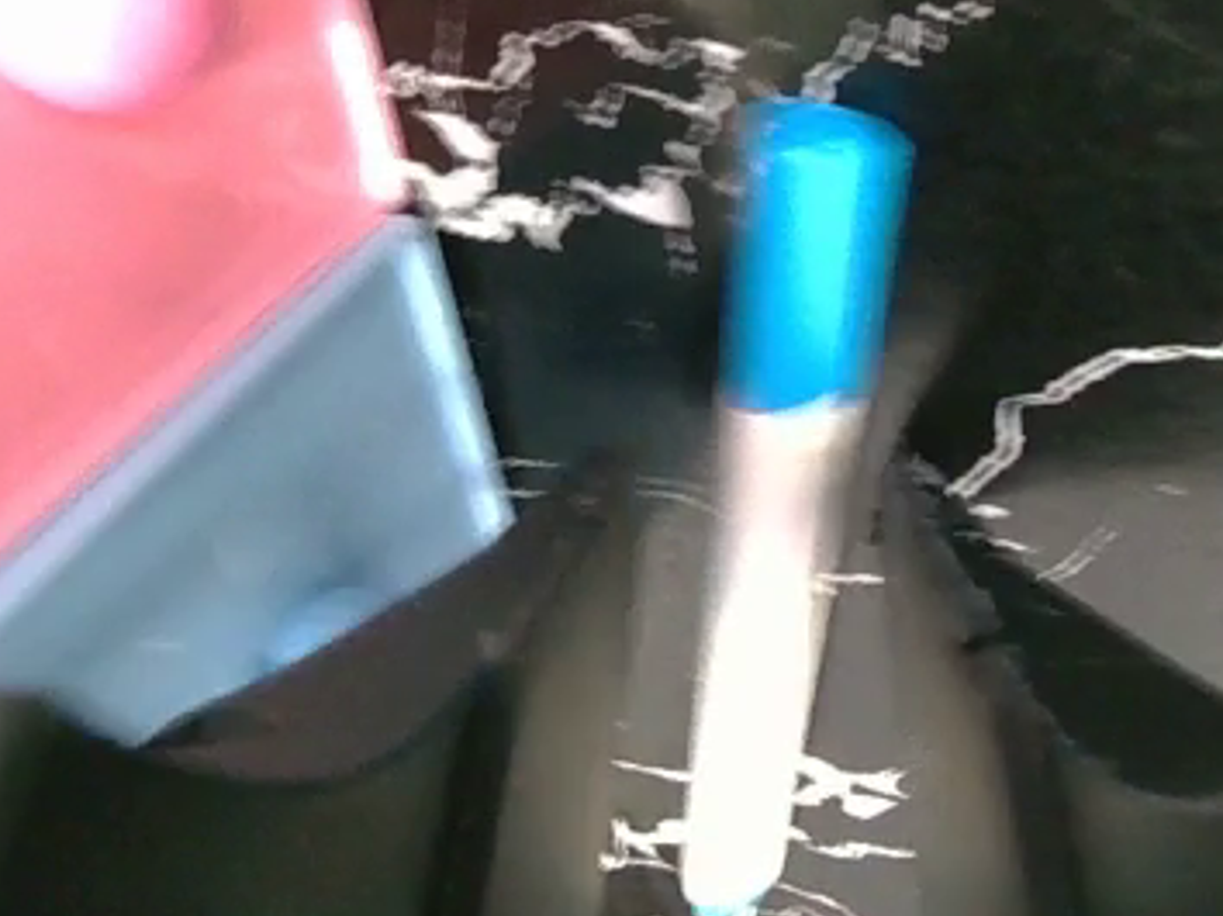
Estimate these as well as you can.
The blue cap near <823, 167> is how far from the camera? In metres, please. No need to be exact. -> It's about 0.12 metres away.
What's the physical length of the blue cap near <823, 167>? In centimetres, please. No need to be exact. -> It's 3 centimetres long.
